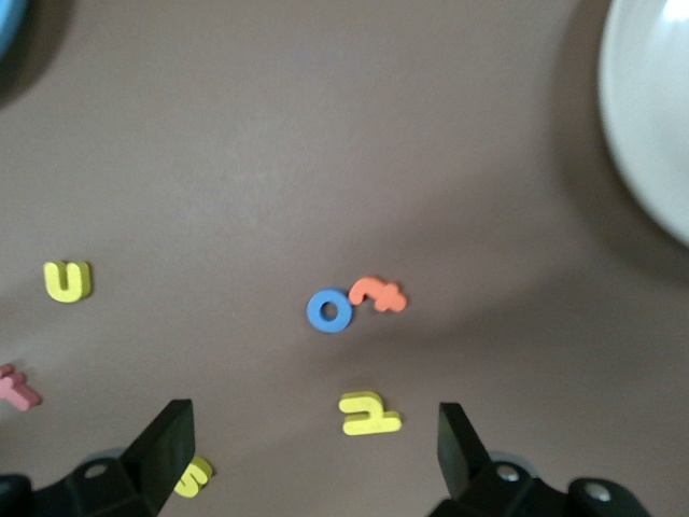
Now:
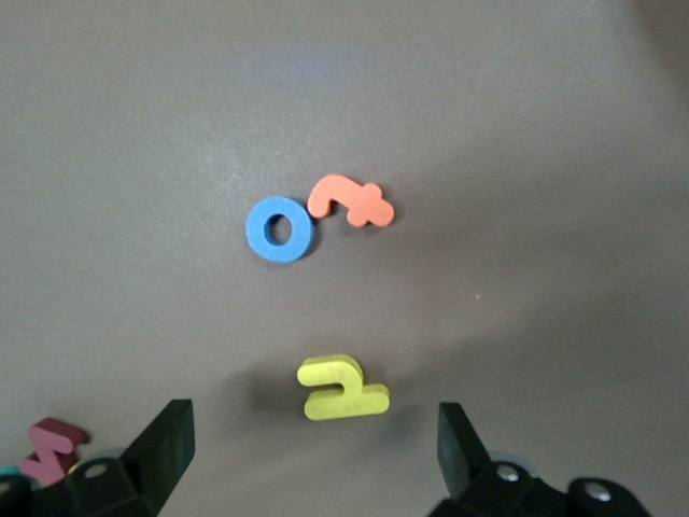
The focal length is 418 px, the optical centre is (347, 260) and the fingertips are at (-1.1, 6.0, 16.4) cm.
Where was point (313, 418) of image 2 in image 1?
[349, 434]
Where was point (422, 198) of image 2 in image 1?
[425, 293]
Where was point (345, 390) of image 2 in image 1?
[371, 415]
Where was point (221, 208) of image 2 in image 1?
[290, 296]
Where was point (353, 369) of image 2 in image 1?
[377, 402]
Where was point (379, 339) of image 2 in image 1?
[395, 382]
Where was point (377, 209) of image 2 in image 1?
[395, 300]
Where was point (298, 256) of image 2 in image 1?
[342, 329]
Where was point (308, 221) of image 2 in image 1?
[349, 306]
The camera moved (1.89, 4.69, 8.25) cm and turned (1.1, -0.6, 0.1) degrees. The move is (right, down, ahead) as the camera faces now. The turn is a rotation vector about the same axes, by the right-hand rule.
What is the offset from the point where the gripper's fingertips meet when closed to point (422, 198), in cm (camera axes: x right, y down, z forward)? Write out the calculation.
In image 1: (425, 293)
Lens distortion: small
Corrected for the turn = (425, 293) rotated by (-1.1, 0.6, -0.1) degrees = (430, 301)
Shift in y = 301 - 198 = 103 px
Pixels from centre = 301 - 260 = 41 px
Depth = (focal length * move down - pixels from centre * move ahead) / shift = (418 * 4.69 - 41 * 8.25) / 103 = (1960.42 - 338.25) / 103 = 1622.17 / 103 = 15.7 cm
Right of the camera = (x - centre x) * depth / focal length = (422 - 347) * 15.7 / 418 = 2.8 cm
Down from the camera = (y - centre y) * depth / focal length = (198 - 260) * 15.7 / 418 = -2.3 cm
From the fingertips = (right, down, depth) - fingertips = (2.8, -2.3, 15.7) - (-1.1, 6.0, 16.4) = (3.9, -8.3, -0.7) cm
If I closed now, would that point be between the fingertips? no
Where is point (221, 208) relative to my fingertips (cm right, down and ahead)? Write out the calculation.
In image 1: (290, 296)
Lens distortion: small
Corrected for the turn = (290, 296) rotated by (-1.1, 0.6, -0.1) degrees = (294, 304)
Shift in y = 304 - 208 = 96 px
Pixels from centre = 304 - 260 = 44 px
Depth = (focal length * move down - pixels from centre * move ahead) / shift = (418 * 4.69 - 44 * 8.25) / 96 = (1960.42 - 363) / 96 = 1597.42 / 96 = 16.6 cm
Right of the camera = (x - centre x) * depth / focal length = (221 - 347) * 16.6 / 418 = -5.0 cm
Down from the camera = (y - centre y) * depth / focal length = (208 - 260) * 16.6 / 418 = -2.1 cm
From the fingertips = (right, down, depth) - fingertips = (-5.0, -2.1, 16.6) - (-1.1, 6.0, 16.4) = (-3.9, -8.1, 0.2) cm
If I closed now, would that point be between the fingertips? no
